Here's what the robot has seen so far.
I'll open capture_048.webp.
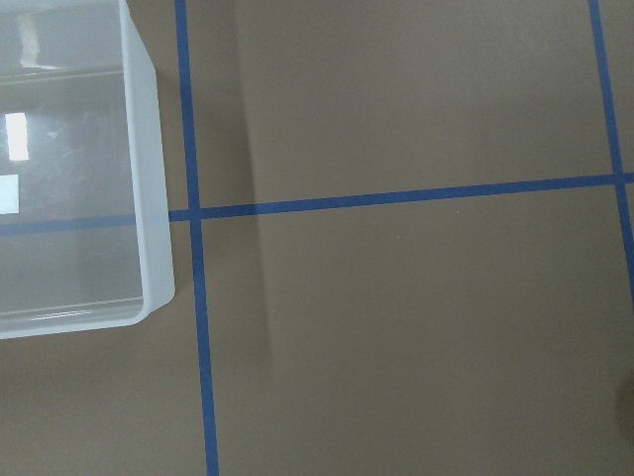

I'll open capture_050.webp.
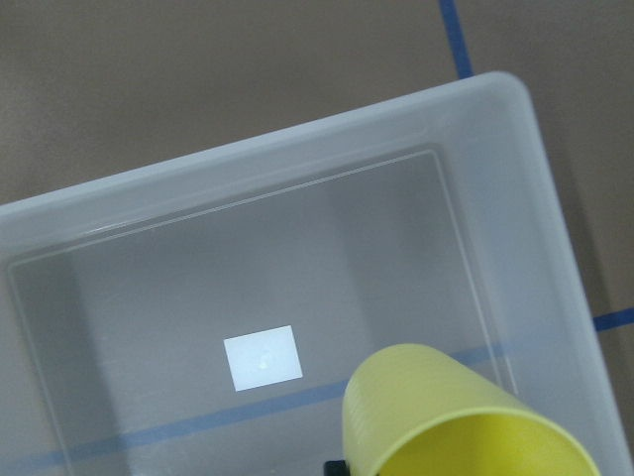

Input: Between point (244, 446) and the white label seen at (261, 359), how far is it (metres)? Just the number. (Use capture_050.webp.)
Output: 0.059
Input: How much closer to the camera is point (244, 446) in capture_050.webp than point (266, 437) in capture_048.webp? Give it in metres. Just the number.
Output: 0.103
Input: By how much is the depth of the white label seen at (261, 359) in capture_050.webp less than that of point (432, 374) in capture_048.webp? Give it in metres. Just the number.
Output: 0.115
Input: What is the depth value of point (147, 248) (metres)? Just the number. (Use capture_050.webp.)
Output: 0.301
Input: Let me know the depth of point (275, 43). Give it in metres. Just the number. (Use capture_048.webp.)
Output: 0.437
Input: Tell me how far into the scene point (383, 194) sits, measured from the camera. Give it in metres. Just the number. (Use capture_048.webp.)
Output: 0.430
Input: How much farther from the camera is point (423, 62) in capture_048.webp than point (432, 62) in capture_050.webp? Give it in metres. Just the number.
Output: 0.141
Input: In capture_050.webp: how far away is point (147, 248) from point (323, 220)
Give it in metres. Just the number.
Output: 0.117
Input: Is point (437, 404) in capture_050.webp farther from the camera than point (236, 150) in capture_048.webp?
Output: No
